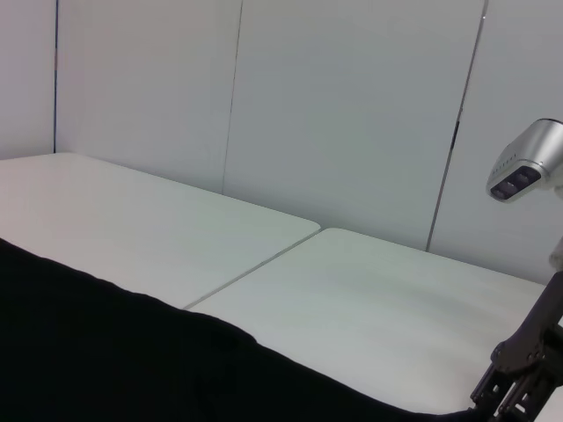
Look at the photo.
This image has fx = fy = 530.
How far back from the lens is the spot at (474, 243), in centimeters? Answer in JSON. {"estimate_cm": 82.5}
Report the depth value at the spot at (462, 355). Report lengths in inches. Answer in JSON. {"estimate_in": 21.2}
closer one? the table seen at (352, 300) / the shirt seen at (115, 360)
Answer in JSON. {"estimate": "shirt"}
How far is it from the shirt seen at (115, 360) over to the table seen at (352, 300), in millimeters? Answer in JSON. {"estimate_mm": 292}
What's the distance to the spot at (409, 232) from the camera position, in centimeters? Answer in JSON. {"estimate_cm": 86.1}
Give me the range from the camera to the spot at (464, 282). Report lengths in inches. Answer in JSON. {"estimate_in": 28.9}
